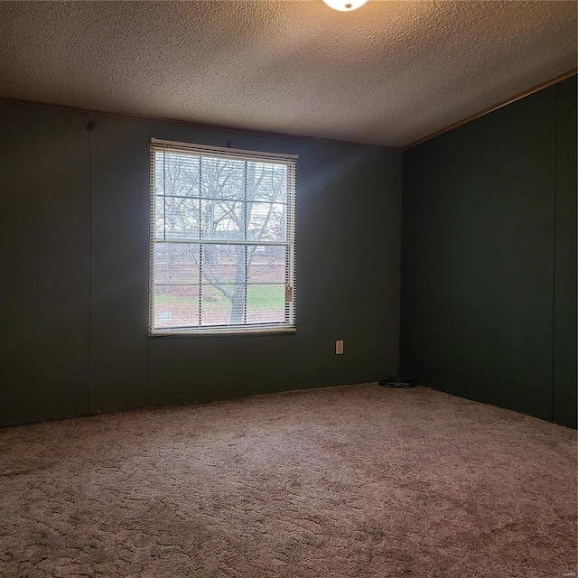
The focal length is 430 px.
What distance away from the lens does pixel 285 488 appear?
201cm

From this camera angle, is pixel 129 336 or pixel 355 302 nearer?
pixel 129 336

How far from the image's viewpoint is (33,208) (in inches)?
119

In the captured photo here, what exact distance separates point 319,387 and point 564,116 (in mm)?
2699

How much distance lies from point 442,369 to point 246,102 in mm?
2642

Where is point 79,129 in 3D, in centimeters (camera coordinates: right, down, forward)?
(-151, -115, 313)

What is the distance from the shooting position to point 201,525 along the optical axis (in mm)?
1694

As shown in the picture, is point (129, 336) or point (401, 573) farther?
point (129, 336)

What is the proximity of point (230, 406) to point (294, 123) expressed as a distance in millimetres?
2282

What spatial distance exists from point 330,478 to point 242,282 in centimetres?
188

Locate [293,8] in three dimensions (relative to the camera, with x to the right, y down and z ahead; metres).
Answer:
(0.02, -1.26, 1.96)

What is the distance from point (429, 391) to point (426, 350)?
0.36 m

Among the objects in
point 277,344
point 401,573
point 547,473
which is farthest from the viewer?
point 277,344

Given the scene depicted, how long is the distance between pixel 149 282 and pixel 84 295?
1.52 feet

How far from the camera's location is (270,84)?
9.02ft

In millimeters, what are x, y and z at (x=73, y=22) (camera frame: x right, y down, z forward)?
(-1028, -1274, 2076)

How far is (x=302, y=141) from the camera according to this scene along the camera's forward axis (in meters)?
3.80

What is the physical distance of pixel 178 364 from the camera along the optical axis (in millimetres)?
3418

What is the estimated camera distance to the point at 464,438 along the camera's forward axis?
2627mm

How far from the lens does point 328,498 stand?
1.90 m

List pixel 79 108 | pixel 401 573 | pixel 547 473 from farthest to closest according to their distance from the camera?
pixel 79 108
pixel 547 473
pixel 401 573

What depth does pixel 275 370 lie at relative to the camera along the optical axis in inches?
146

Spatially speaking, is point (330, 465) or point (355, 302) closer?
point (330, 465)
